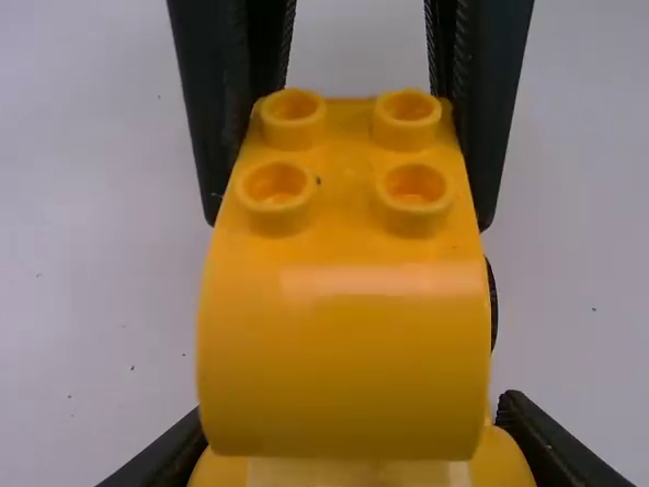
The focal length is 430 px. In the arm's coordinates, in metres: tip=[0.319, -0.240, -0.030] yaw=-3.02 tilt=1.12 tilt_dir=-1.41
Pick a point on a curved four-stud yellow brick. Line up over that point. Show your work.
Curved four-stud yellow brick: at (345, 347)
Where the gripper would land: (362, 419)
Offset right in the picture: about 0.003 m
Offset up in the picture: about -0.009 m (as if seen from straight overhead; perspective puts the point's pixel above the landing spot)
Picture right, in the arm's axes = (cos(yaw), sin(yaw)) = (cos(-3.02), sin(-3.02)) = (-0.993, -0.121)
Picture up, in the arm's axes = (-sin(yaw), cos(yaw)) = (0.121, -0.993)
Move = offset right * picture right + offset up * picture up = 0.003 * (-0.993, -0.121) + (-0.009) * (0.121, -0.993) = (-0.004, 0.009) m
New position = tip + move = (0.319, -0.240) + (-0.004, 0.009) = (0.315, -0.231) m
Length of the move = sqrt((-0.004)^2 + 0.009^2) = 0.010 m
Already lined up (within 0.02 m)? 0.010 < 0.02, so yes
